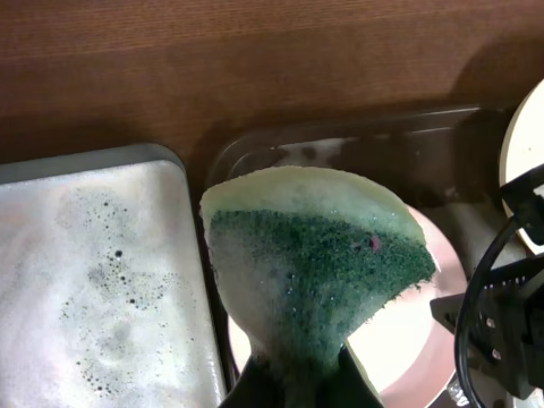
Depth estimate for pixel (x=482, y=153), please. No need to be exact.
Approximately 30 centimetres
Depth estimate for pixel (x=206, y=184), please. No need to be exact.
Approximately 29 centimetres
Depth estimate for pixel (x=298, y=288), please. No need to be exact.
Approximately 7 centimetres
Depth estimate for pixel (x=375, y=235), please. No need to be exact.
Approximately 8 centimetres
